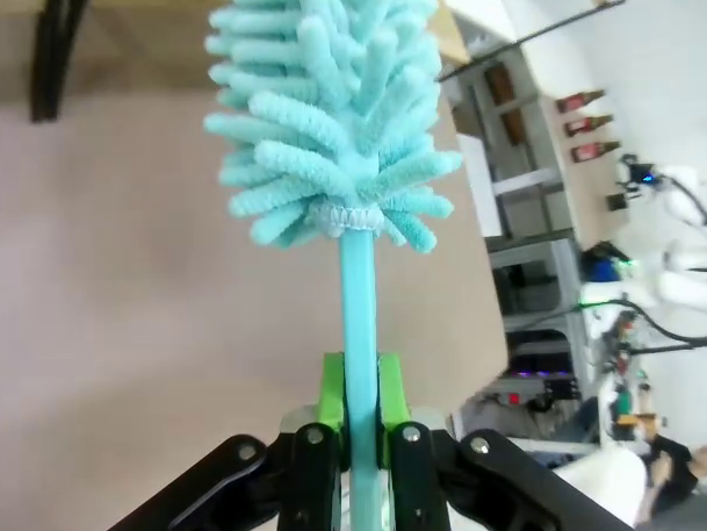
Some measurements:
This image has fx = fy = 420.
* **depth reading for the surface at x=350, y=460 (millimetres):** 119
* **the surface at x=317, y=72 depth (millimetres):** 93
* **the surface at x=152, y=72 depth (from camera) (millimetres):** 345
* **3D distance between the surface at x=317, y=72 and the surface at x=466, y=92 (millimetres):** 2656
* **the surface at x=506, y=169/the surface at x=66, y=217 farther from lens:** surface at x=506, y=169
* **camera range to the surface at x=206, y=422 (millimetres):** 337
